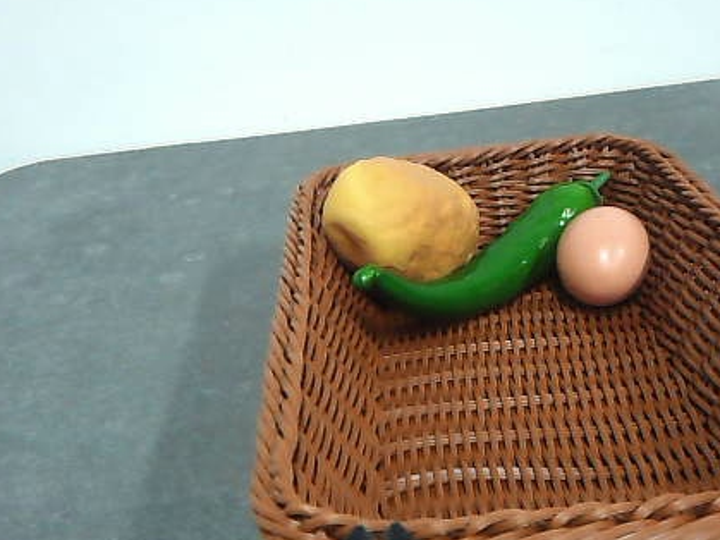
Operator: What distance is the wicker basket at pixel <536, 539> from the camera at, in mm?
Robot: About 196 mm from the camera.
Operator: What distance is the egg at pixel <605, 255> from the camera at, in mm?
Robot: About 360 mm from the camera.
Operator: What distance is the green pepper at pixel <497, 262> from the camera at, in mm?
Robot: About 381 mm from the camera.
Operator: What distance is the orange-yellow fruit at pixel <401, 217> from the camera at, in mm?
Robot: About 349 mm from the camera.
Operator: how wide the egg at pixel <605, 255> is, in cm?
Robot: Probably around 4.1 cm.
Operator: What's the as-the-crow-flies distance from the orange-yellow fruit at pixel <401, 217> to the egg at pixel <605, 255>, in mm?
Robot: About 96 mm, straight-line.
